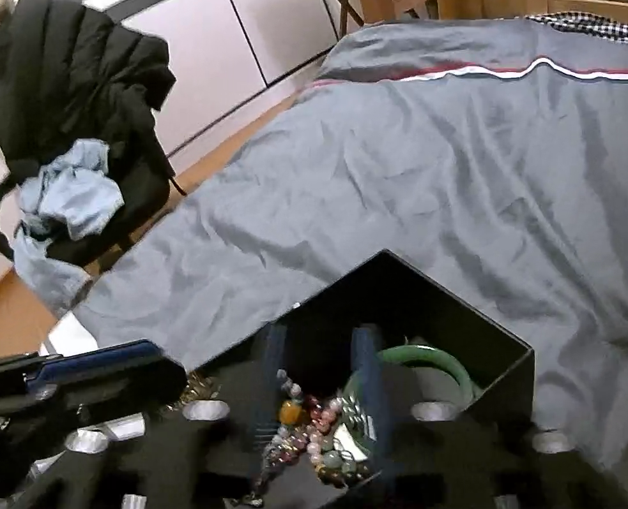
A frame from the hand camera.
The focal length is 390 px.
Query: Find the distance between pixel x=33, y=66 and pixel x=138, y=177. In centimetres, please.
Result: About 54.0 centimetres.
Query: Tell me the distance from the viewpoint to pixel x=220, y=356. In centimetres, please.
Result: Depth: 21.5 centimetres.
Query: For this image, determine the depth of pixel x=435, y=173. In centimetres, please.
Result: Roughly 32.4 centimetres.
Query: How far is pixel x=486, y=303 from me, looking through this camera? In centimetres, please.
Result: I'd estimate 23.4 centimetres.
